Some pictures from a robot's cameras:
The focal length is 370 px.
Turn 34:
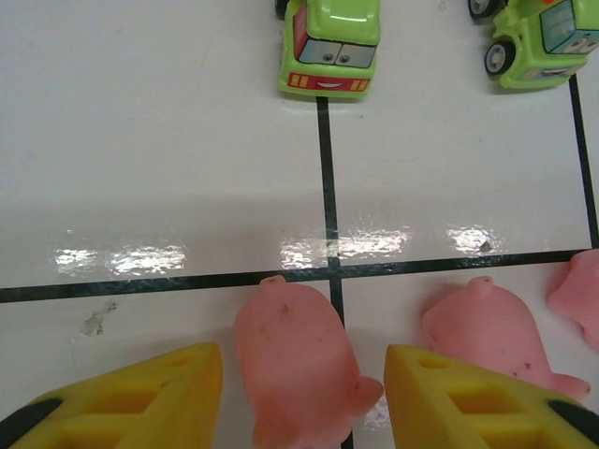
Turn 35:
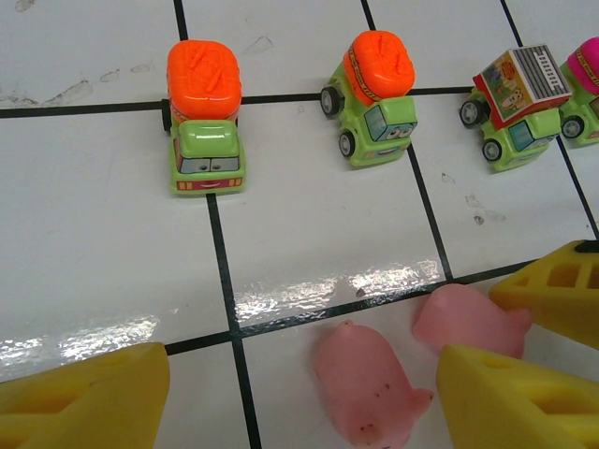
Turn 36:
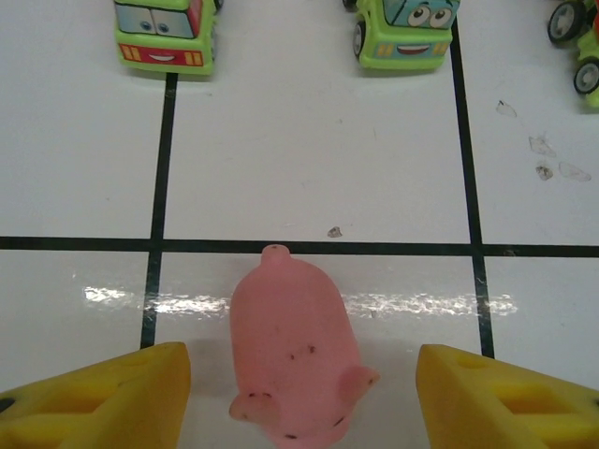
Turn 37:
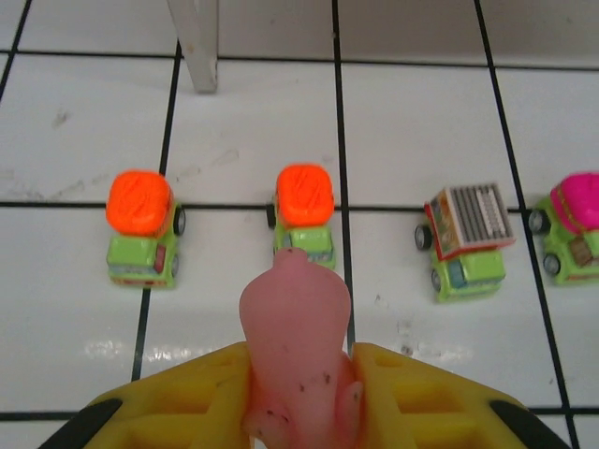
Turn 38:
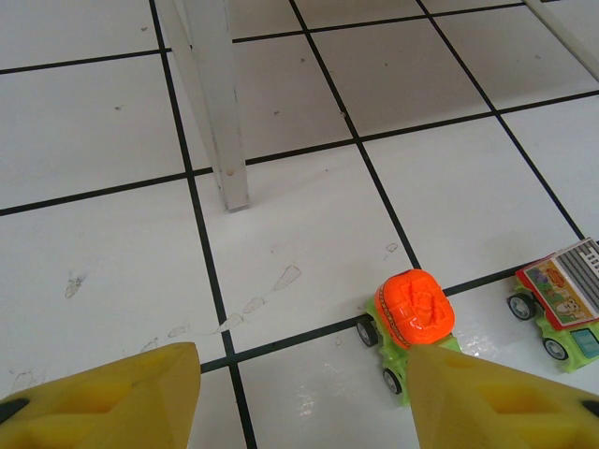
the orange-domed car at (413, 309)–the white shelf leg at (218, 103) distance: 10.4 cm
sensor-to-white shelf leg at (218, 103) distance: 12.7 cm
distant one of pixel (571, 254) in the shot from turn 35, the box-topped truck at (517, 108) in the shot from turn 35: The box-topped truck at (517, 108) in the shot from turn 35
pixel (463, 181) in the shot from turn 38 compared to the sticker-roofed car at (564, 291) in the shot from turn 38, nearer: The sticker-roofed car at (564, 291) in the shot from turn 38
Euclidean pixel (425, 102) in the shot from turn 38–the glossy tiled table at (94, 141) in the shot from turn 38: 20.4 cm
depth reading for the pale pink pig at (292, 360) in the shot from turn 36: 8.2 cm
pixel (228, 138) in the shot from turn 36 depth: 12.0 cm
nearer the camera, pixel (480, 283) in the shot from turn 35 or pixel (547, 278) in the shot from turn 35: Pixel (547, 278) in the shot from turn 35
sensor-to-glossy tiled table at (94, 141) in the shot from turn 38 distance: 20.6 cm
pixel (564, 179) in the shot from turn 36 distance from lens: 12.5 cm
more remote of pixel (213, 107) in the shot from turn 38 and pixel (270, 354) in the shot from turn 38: Pixel (270, 354) in the shot from turn 38
